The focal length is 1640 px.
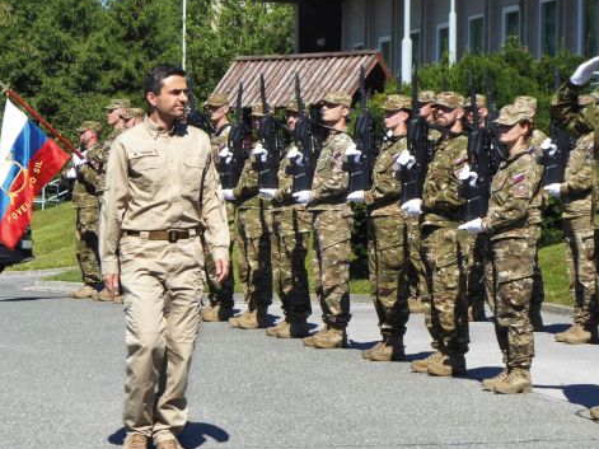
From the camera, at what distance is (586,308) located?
47.8 ft

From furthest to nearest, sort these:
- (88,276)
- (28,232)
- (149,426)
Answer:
1. (28,232)
2. (88,276)
3. (149,426)

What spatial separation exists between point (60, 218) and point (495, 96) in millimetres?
23054

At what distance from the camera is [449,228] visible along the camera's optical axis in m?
12.0

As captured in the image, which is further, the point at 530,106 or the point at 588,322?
the point at 588,322

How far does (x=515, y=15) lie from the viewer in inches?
1449

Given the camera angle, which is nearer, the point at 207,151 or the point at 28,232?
the point at 207,151

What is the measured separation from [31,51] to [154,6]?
9854 mm

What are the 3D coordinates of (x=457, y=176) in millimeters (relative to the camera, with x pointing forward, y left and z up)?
(11847, -1142, 350)

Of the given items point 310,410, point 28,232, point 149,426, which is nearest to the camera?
point 149,426

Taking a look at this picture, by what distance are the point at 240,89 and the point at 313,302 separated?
4040 millimetres

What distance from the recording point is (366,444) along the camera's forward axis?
9.08m

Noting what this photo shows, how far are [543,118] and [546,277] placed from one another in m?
3.52

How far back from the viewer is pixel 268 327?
1599 cm

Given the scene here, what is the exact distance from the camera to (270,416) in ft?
33.1

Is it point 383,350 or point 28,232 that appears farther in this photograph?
point 28,232

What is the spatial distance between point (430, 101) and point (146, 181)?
4.31m

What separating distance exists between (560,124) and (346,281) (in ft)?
12.8

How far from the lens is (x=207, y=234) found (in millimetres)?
9065

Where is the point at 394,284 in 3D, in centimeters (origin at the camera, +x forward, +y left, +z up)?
(1315, -77, -48)

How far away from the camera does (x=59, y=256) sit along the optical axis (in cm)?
3139

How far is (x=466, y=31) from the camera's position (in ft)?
128

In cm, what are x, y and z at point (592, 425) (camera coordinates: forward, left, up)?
(980, -175, -120)
